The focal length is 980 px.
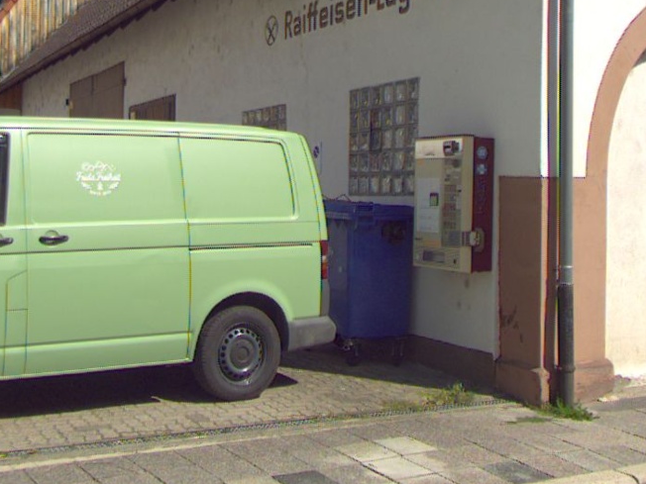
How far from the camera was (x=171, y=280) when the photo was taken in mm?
6663

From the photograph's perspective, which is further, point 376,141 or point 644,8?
point 376,141

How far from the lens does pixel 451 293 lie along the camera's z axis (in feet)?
27.0

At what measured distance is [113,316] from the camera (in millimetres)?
6382

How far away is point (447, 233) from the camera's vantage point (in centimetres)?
789

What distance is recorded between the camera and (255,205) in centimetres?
712

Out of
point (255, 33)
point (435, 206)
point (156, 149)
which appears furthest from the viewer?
point (255, 33)

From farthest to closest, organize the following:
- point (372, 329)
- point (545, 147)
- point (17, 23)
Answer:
point (17, 23) → point (372, 329) → point (545, 147)

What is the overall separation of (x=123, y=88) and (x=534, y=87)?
1002 centimetres

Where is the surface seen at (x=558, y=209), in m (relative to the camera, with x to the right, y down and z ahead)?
(1.68, -0.23, 7.40)

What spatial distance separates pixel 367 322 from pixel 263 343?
4.84 feet

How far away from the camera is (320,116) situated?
10154 millimetres

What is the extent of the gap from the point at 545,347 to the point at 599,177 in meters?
1.55

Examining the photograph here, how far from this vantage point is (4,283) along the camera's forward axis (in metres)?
5.95

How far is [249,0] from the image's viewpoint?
11612 millimetres

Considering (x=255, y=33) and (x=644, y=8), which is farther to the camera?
(x=255, y=33)

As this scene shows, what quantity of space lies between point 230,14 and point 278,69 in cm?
165

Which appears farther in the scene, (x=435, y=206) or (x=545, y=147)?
(x=435, y=206)

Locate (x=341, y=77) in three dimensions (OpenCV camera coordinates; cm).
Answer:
(16, -158, 981)

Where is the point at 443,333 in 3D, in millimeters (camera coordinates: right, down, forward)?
(967, 714, 8341)

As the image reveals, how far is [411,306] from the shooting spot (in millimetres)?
8797

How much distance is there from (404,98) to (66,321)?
4001mm

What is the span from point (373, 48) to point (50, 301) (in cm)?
439
